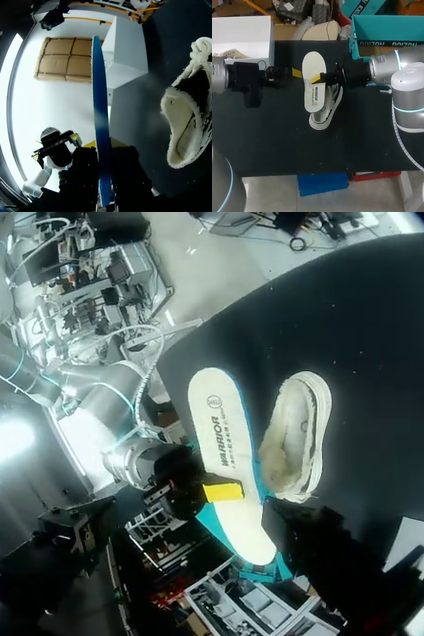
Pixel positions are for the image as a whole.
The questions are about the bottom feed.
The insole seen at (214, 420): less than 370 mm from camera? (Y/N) Y
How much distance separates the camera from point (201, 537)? Roughly 302.0 cm.
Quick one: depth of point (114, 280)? Close to 130.6 cm.
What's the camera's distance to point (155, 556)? 276.8 cm.
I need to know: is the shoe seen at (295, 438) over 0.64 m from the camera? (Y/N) N
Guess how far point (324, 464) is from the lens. That's 32.9 cm.
